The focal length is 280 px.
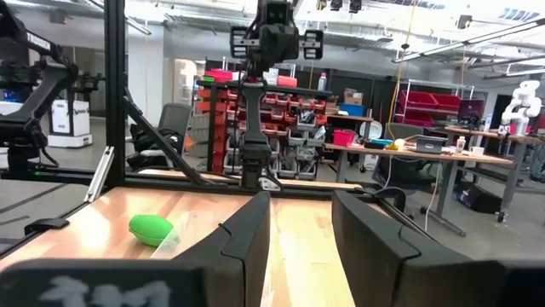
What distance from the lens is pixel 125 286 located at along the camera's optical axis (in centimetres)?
3.5

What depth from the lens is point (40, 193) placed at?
100.77 inches

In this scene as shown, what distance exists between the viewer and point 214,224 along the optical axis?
56.8 centimetres

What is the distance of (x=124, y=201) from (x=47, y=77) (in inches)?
17.26

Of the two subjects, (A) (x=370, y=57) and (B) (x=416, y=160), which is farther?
(A) (x=370, y=57)

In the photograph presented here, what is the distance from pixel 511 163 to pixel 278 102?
89.04 inches

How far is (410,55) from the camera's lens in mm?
4801

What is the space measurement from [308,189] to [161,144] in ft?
1.396

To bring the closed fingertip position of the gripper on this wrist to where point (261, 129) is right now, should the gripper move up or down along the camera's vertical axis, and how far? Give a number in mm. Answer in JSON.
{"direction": "up", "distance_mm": 89}

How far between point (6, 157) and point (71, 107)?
11.899 feet

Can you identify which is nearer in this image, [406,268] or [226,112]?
[406,268]

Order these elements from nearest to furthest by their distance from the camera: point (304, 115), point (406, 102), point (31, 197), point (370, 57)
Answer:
point (304, 115) < point (31, 197) < point (406, 102) < point (370, 57)

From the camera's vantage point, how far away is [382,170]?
2.898 metres

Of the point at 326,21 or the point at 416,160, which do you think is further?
the point at 326,21

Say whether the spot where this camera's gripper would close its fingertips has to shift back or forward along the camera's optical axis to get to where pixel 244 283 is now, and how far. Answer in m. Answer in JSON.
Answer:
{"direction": "back", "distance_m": 0.048}

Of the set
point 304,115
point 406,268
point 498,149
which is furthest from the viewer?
point 498,149

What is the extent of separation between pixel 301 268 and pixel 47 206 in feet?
9.142

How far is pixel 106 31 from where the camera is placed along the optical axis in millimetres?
647

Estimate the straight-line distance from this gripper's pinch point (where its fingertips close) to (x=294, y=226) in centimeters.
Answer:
50.5

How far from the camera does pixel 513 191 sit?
2976 mm

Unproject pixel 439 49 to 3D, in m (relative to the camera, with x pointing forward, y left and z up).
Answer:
(4.588, -2.794, 1.768)

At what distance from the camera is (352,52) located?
4.770 meters

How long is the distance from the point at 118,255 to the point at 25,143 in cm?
50.3

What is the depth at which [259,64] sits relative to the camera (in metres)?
0.614

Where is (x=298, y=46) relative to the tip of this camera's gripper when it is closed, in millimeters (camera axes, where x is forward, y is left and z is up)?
(386, -34, 212)

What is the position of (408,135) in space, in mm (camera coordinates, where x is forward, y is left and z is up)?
(2877, -1412, 200)

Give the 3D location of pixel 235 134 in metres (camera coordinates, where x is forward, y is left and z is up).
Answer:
(2.411, 0.335, 0.174)
